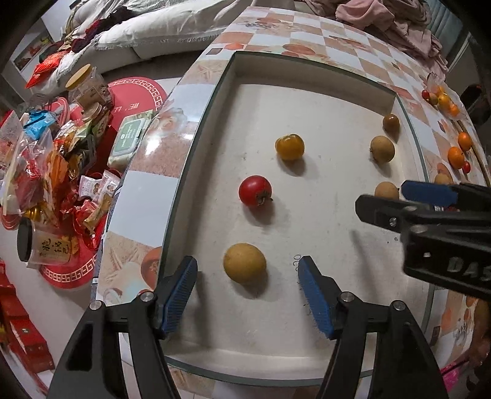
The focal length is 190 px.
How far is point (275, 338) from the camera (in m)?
0.11
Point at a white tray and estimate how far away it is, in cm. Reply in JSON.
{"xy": [322, 89], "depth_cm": 18.2}
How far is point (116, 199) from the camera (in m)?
0.15
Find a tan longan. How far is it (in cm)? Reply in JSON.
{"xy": [244, 263], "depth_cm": 10.6}
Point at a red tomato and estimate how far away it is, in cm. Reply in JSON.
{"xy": [255, 191], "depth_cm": 12.2}
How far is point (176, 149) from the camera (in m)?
0.16
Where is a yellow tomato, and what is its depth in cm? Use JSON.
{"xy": [289, 147], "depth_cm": 13.4}
